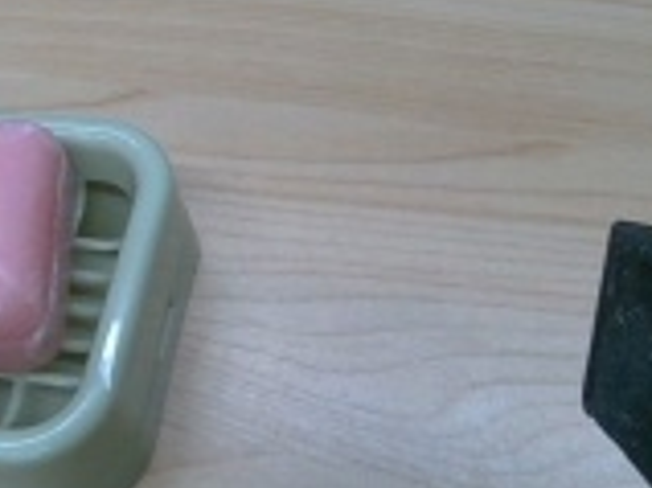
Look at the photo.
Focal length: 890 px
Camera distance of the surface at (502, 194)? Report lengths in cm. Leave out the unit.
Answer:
23.0
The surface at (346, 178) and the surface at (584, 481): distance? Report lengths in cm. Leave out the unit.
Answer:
9.1
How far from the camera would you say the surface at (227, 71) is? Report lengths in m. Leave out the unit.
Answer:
0.255
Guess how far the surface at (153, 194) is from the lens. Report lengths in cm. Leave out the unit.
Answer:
19.1
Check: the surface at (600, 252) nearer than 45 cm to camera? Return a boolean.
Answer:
true
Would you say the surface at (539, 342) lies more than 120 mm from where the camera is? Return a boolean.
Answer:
true
